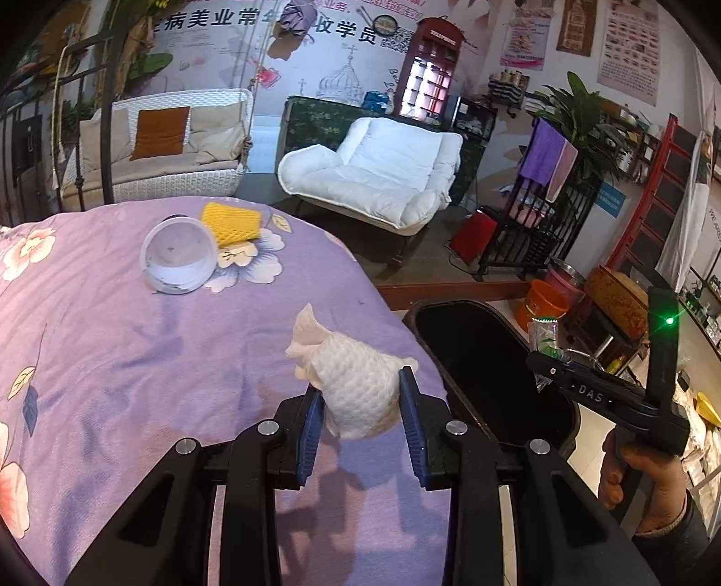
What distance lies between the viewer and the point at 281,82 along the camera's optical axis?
1848 mm

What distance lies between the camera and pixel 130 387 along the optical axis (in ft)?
0.533

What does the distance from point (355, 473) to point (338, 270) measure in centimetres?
24.4

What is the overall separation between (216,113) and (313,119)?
787mm

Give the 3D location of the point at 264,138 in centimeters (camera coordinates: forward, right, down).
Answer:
(208.9, -83.8, -135.4)

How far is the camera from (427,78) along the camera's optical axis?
2.116 meters

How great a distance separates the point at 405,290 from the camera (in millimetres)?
1305

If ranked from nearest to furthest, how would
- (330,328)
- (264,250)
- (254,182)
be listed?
(330,328) → (264,250) → (254,182)

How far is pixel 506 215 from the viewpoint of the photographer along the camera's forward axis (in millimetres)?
1281

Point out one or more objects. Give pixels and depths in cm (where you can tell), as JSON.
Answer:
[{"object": "purple flowered tablecloth", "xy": [134, 362], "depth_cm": 18.3}, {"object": "trash bin", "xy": [481, 358], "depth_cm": 47.0}, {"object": "yellow foam net", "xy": [232, 223]}, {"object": "wicker sofa", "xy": [179, 183], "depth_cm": 104.4}, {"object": "crumpled white paper towel", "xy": [355, 390], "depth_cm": 10.9}, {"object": "snack wrapper", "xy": [543, 332], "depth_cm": 23.5}]

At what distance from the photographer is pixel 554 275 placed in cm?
153.7

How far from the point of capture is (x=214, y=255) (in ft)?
0.933

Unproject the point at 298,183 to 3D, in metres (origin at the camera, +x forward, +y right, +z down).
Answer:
(1.189, -0.281, -0.498)

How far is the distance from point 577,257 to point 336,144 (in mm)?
2085

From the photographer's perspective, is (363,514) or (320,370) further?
(363,514)

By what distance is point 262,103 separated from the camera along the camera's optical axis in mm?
1921

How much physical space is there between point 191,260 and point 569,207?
2.329 meters

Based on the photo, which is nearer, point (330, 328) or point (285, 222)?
point (330, 328)
